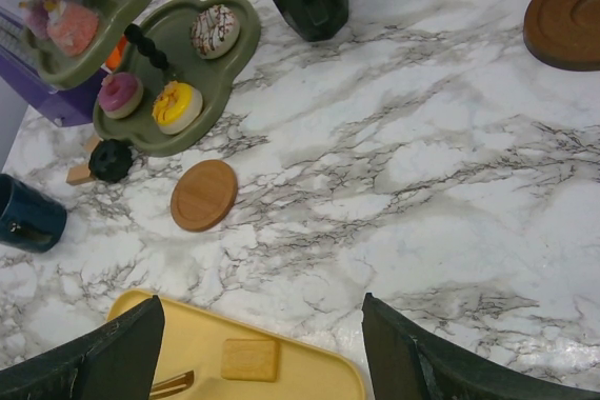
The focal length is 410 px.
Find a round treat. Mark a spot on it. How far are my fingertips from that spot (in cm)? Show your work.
Where the fingertips would meet: at (261, 309), depth ≈ 14.9 cm
Round treat: at (216, 26), depth ≈ 52.6 cm
Forward = object depth − fingertip depth = 52.6 − 14.9 = 37.7 cm
Right of the fingertips ≈ -7.4 cm
Down from the fingertips ≈ -31.2 cm
Distance = √(forward² + right² + down²) = √(37.7² + (-7.4)² + (-31.2)²) = 49.5 cm
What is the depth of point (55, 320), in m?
0.53
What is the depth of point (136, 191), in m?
0.54
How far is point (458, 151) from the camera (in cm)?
36.4
